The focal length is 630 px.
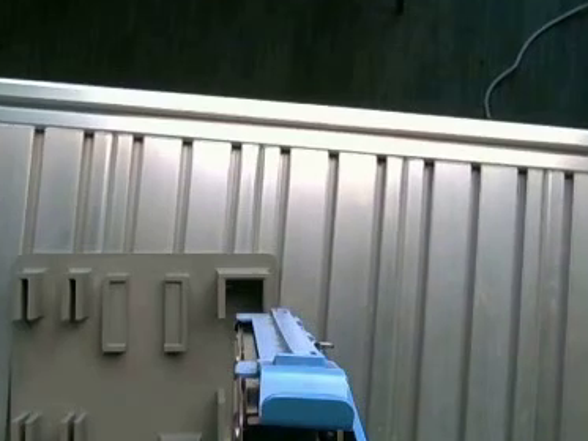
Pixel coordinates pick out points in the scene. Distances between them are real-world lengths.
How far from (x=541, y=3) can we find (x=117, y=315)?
1260mm

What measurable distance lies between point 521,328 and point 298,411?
1.485 feet

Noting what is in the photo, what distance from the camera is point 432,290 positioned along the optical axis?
1.695ft

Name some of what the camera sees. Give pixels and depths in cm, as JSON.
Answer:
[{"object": "grey holder plate", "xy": [141, 378], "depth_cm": 47.8}]

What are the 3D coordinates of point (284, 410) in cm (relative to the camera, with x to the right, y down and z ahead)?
(-0.2, 3.4, 11.3)

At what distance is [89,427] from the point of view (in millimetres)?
472

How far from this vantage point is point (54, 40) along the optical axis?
4.142 ft

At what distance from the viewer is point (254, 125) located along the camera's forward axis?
0.505 m

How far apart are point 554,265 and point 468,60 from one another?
3.038 feet

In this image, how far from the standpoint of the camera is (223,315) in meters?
0.465

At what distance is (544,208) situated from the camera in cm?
53.0

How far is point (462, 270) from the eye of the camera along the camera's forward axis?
0.520 m

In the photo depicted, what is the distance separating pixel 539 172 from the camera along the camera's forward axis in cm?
53.0

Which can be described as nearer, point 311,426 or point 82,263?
point 311,426

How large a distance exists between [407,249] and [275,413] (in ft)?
1.361

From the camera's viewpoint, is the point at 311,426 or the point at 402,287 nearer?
the point at 311,426

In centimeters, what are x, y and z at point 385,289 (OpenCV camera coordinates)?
(7.4, 5.6, 51.2)
